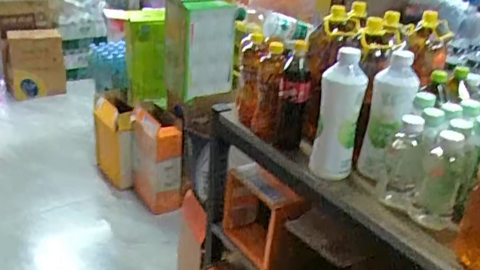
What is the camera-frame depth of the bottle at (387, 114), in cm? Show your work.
Edge pixels: (408, 50), (363, 176)
True size across the view ~ 28.4 cm
Size in pixels = sqrt((408 - 363)**2 + (176 - 50)**2) = 134 px
Focal length ~ 500 px
Distance from the camera = focal length * true size / size in pixels = 500 * 28.4 / 134 = 106.0 cm
